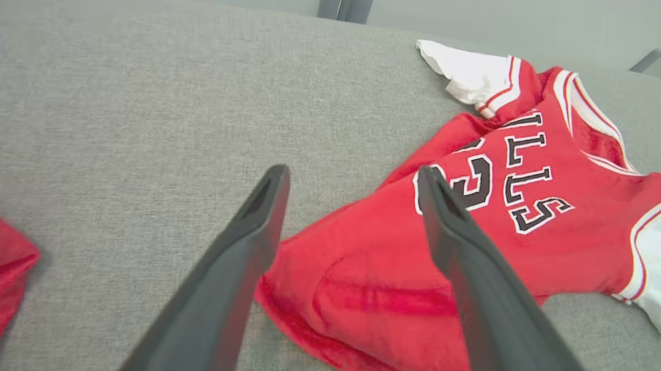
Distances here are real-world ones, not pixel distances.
- How far are point (281, 97) and point (313, 0) from each other?
- 0.479 m
- Compute the depth of point (219, 64) in camera coordinates.
- 0.287 m
- If I'm looking through this camera, how far away is point (484, 69)?
- 0.363 m
- What's the depth to point (313, 0)?
- 0.648 m
